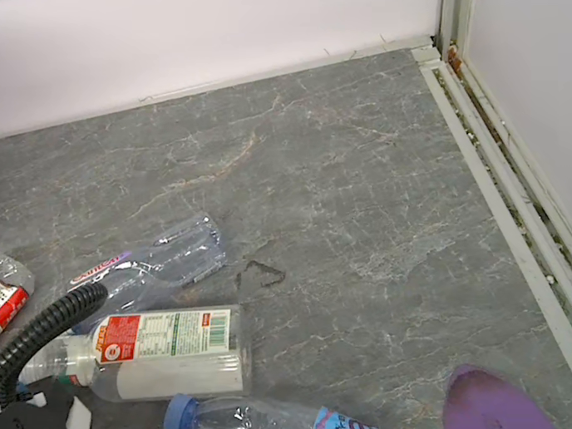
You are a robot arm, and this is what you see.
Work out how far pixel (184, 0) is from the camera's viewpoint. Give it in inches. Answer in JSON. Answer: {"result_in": 27.0}
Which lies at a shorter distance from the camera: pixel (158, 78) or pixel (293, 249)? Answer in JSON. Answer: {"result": "pixel (293, 249)"}
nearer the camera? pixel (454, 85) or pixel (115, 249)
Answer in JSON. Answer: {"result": "pixel (115, 249)"}
